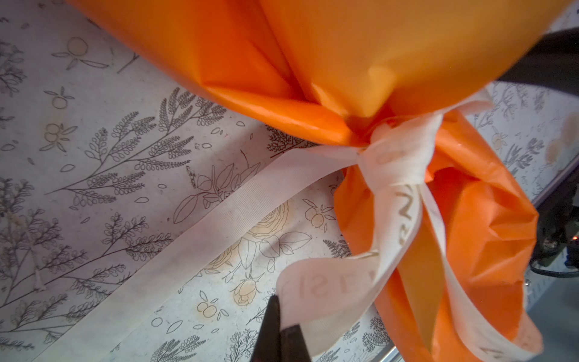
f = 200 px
Query: how far is the point at 275,336 from the point at 99,162 in real life
Tell me briefly.
Result: The point at 99,162 and the point at 275,336 are 12.2 centimetres apart.
Query: how far is the point at 251,208 from the point at 231,194 in real life
Tell me briefly.
Result: The point at 231,194 and the point at 251,208 are 1.6 centimetres apart.
Query: how far is the point at 116,341 from the point at 239,201 in real life
Tell me briefly.
Result: The point at 239,201 and the point at 116,341 are 10.9 centimetres apart.
